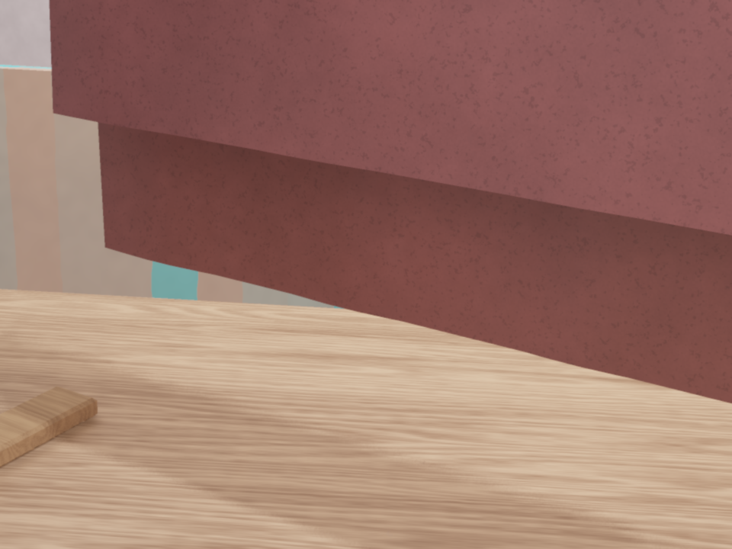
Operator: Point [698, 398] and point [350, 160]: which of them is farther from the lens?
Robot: I'd go with point [698, 398].
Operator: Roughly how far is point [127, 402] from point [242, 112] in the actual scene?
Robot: It comes to 28.6 centimetres.
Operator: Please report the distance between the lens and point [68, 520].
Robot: Looks like 49.9 centimetres.
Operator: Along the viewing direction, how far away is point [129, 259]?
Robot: Approximately 100.3 centimetres.
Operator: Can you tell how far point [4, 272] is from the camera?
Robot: Roughly 101.1 centimetres from the viewpoint.
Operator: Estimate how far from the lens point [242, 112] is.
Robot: Point [242, 112] sits about 38.2 centimetres away.
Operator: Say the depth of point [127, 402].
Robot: Somewhere near 61.6 centimetres.
